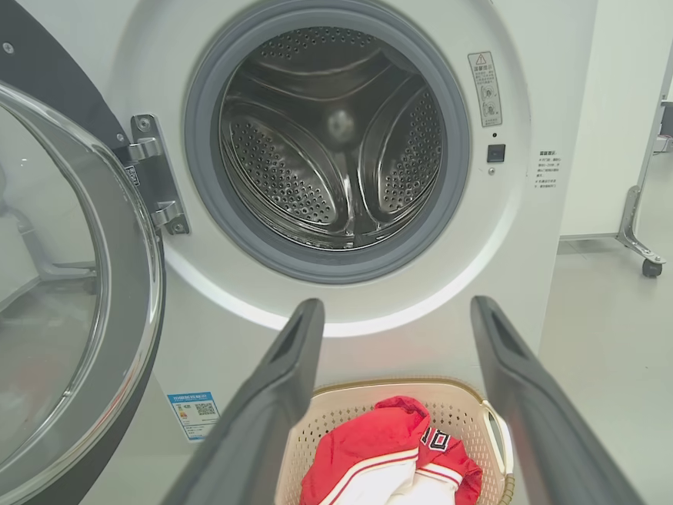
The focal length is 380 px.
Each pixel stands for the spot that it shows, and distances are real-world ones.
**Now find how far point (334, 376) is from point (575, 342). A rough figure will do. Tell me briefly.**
I'd say 69 cm.

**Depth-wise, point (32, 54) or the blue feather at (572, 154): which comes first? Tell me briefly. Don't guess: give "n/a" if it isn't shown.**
n/a

